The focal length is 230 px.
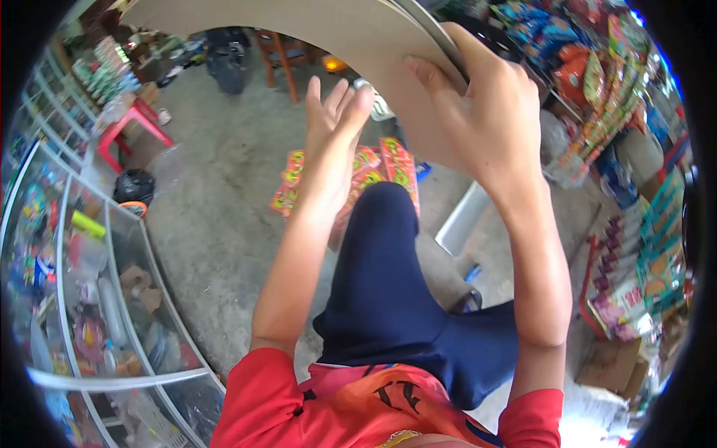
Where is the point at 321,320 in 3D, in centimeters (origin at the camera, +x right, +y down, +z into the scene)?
(-6.0, 20.0, 44.9)

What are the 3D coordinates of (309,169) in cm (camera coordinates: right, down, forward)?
(-3.9, -5.2, 21.0)

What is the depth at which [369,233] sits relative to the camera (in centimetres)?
42.0

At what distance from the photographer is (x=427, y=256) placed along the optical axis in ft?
2.763

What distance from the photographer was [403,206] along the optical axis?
16.61 inches

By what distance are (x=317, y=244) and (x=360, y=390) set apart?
0.892 ft

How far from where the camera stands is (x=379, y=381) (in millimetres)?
335

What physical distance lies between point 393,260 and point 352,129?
0.283 metres

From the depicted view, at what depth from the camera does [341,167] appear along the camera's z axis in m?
0.205

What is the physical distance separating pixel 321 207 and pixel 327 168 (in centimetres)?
4.3

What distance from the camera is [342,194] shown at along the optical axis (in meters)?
0.245

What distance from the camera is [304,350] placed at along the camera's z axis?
0.753 metres

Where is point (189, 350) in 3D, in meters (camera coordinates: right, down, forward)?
(-0.621, 0.484, 0.628)

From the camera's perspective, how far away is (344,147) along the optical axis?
7.49 inches

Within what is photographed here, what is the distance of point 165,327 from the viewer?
24.11 inches
